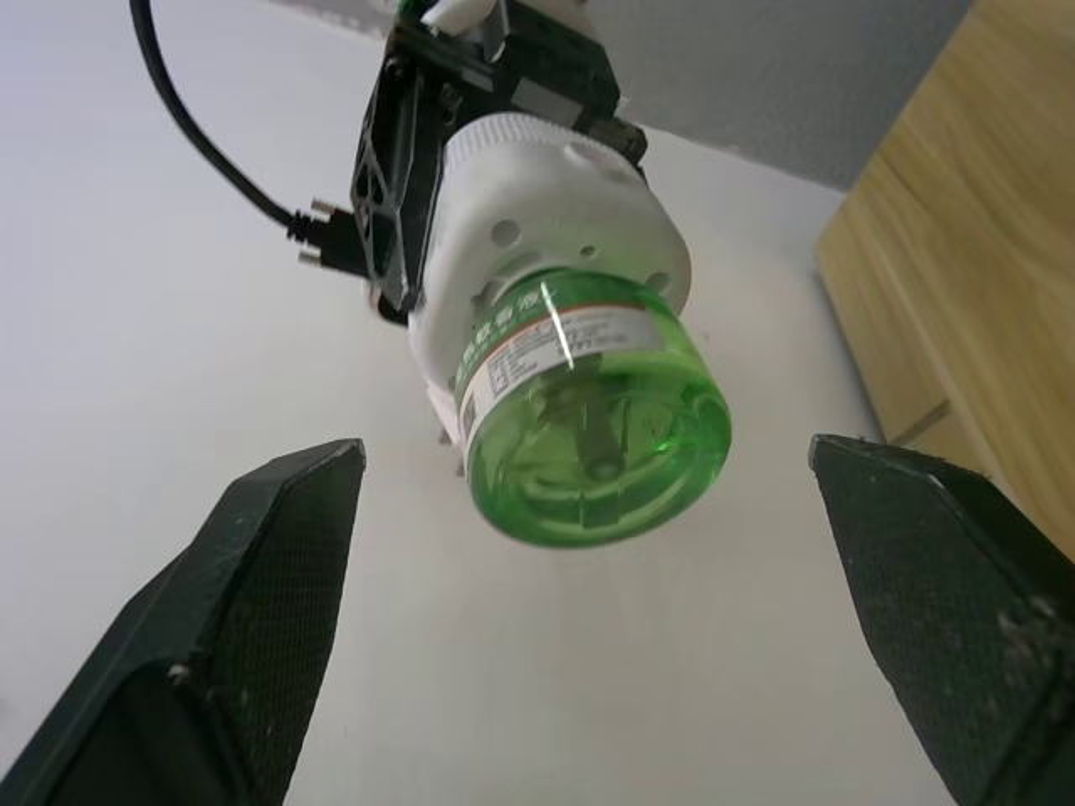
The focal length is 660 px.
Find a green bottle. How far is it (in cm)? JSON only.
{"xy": [550, 382], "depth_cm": 11.1}
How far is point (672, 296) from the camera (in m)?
0.148
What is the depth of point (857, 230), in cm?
48.2
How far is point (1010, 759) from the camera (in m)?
0.062
